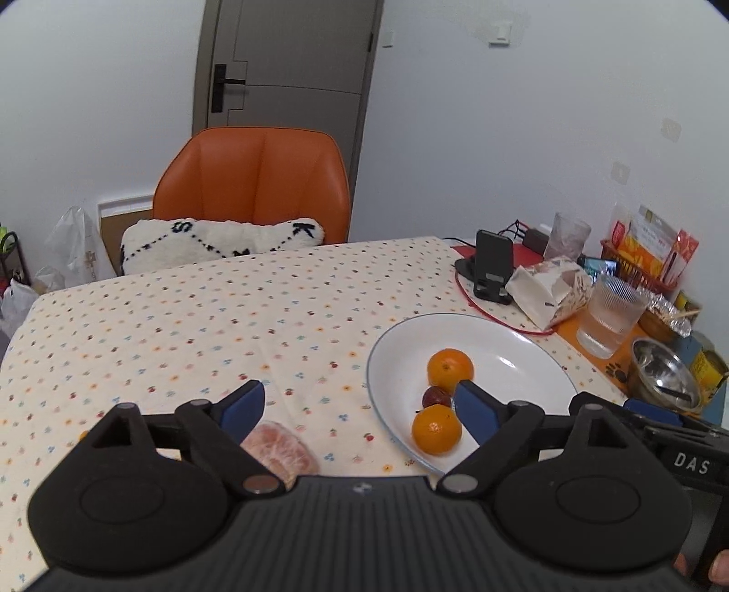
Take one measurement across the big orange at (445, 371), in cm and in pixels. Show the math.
Actual span: about 4.3 cm
Endpoints: (431, 384), (466, 355)
Span in the image = sqrt((466 - 431)^2 + (384 - 355)^2) = 45 px
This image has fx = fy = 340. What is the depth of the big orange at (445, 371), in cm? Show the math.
Depth = focal length * actual span / span in the image = 340 * 4.3 / 45 = 32.5 cm
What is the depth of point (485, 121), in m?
1.01
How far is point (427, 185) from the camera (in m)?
1.34
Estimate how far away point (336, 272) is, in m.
0.49
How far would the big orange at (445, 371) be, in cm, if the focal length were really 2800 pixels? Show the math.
Depth = focal length * actual span / span in the image = 2800 * 4.3 / 45 = 267.6 cm
